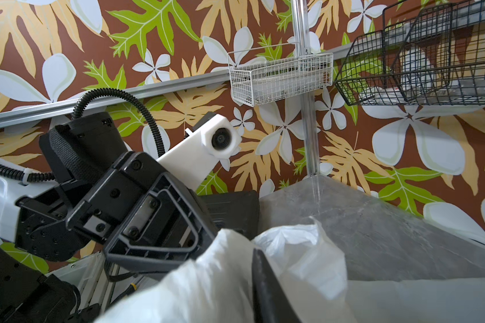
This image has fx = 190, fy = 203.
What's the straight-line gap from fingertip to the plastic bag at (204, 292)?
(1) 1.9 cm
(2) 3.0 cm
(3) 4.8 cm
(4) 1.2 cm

(2)

